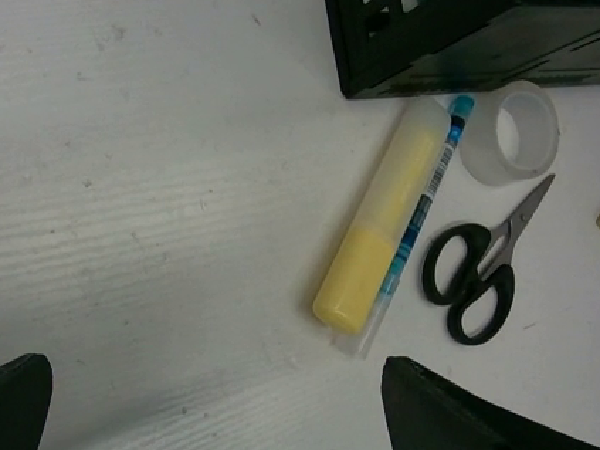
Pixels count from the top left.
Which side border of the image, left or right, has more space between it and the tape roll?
Left
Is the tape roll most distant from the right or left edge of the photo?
Left
